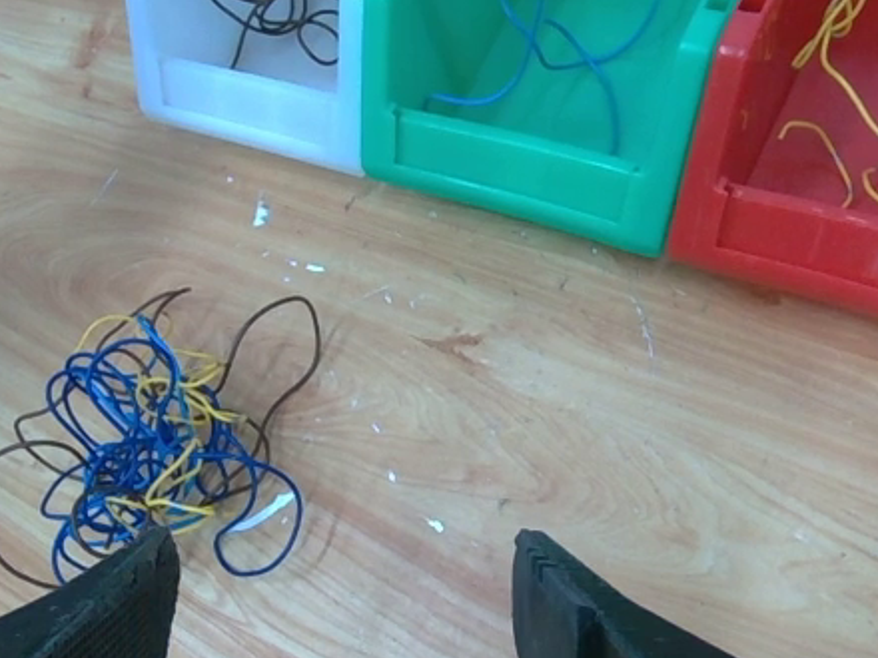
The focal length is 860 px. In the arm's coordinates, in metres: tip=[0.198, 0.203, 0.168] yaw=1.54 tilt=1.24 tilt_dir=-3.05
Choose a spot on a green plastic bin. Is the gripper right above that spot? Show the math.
Green plastic bin: at (515, 156)
Going straight down, the gripper lands at: (515, 651)
Offset right in the picture: about 0.017 m
Offset up in the picture: about 0.164 m
Picture right, in the arm's axes = (cos(yaw), sin(yaw)) = (cos(1.54), sin(1.54)) = (0.031, 1.000)
Picture up, in the arm's axes = (-sin(yaw), cos(yaw)) = (-1.000, 0.031)
Move = offset right * picture right + offset up * picture up = 0.017 * (0.031, 1.000) + 0.164 * (-1.000, 0.031) = (-0.163, 0.022) m
New position = tip + move = (0.198, 0.203) + (-0.163, 0.022) = (0.035, 0.225) m
Distance to move = sqrt((-0.163)^2 + 0.022^2) = 0.164 m
Lined up (within 0.02 m)? 0.164 >= 0.02, so no
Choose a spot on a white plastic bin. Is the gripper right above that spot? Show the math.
White plastic bin: at (274, 104)
Going straight down, the gripper lands at: (515, 651)
Offset right in the picture: about -0.079 m
Offset up in the picture: about 0.213 m
Picture right, in the arm's axes = (cos(yaw), sin(yaw)) = (cos(1.54), sin(1.54)) = (0.031, 1.000)
Picture up, in the arm's axes = (-sin(yaw), cos(yaw)) = (-1.000, 0.031)
Move = offset right * picture right + offset up * picture up = -0.079 * (0.031, 1.000) + 0.213 * (-1.000, 0.031) = (-0.215, -0.072) m
New position = tip + move = (0.198, 0.203) + (-0.215, -0.072) = (-0.017, 0.131) m
Distance to move = sqrt((-0.215)^2 + (-0.072)^2) = 0.227 m
Lined up (within 0.02 m)? 0.227 >= 0.02, so no
